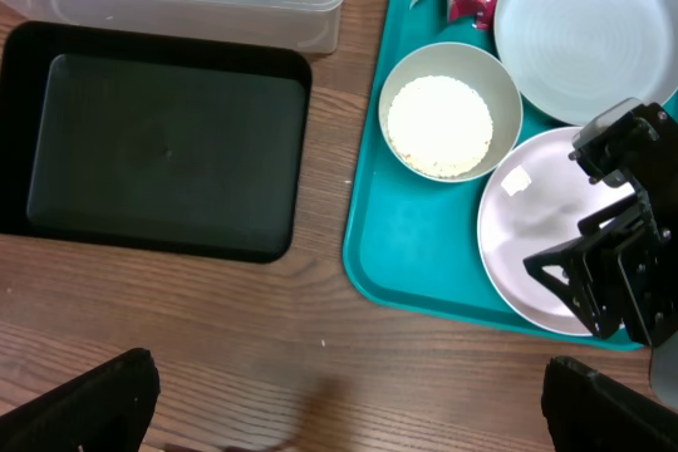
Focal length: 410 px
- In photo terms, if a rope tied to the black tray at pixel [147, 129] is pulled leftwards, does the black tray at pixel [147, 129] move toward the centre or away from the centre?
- away from the centre
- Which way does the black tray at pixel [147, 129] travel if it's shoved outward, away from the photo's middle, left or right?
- left
